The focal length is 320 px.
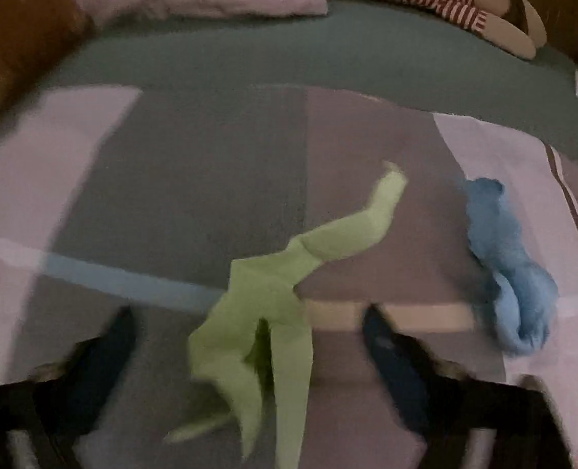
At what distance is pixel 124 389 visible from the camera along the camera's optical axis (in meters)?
0.118

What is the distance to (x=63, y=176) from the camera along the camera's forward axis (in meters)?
0.183

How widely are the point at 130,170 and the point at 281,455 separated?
192mm

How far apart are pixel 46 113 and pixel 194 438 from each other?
12.25 inches

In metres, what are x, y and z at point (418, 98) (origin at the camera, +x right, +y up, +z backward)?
(0.134, 0.135, -0.279)

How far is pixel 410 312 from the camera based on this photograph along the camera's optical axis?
0.505 feet

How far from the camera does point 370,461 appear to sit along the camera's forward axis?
112 mm

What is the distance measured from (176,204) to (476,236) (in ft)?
0.618

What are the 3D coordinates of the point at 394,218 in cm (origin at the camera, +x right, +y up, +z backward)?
(6.5, 0.9, -18.7)

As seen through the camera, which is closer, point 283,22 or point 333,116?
point 333,116

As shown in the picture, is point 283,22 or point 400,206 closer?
point 400,206

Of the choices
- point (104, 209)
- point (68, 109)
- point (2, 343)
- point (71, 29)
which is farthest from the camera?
point (71, 29)

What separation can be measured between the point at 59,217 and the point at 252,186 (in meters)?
0.129

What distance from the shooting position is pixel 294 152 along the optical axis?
0.211 metres

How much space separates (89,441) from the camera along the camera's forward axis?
100mm

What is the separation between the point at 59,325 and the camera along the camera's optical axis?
12.8cm

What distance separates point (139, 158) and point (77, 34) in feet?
1.074

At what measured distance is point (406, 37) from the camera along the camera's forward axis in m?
0.391

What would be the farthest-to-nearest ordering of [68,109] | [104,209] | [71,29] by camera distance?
1. [71,29]
2. [68,109]
3. [104,209]

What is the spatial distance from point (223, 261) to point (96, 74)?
0.932ft

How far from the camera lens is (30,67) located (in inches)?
9.43

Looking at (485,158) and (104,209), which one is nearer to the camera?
(104,209)

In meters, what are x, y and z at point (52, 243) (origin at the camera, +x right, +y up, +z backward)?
(-0.144, -0.007, -0.153)
